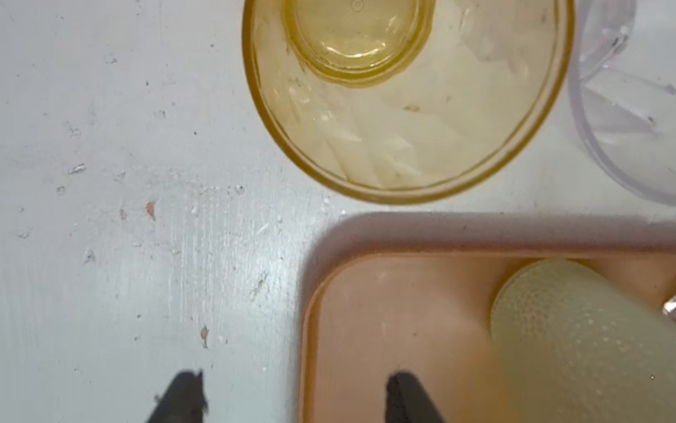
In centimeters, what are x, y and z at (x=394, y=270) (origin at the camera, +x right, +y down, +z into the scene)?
(2.5, 2.2, 26.1)

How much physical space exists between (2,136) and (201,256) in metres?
0.096

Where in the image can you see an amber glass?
(405, 22)

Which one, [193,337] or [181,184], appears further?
[193,337]

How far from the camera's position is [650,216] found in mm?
271

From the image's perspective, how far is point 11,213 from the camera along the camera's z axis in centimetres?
23.0

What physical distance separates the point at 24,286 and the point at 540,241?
235 mm

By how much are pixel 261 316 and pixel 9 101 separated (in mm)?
141

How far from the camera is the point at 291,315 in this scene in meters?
0.268

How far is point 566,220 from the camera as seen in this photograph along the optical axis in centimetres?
26.6

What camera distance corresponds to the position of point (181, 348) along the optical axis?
0.267 metres

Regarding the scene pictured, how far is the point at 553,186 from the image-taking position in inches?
10.18

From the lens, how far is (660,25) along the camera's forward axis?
0.229 meters

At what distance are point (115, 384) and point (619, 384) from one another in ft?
0.687

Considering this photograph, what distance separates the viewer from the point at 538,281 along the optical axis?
0.257 meters

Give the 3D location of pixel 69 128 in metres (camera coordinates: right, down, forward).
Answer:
(-0.112, -0.033, 0.218)

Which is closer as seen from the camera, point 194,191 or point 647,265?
point 194,191

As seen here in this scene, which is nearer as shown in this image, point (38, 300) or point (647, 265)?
point (38, 300)
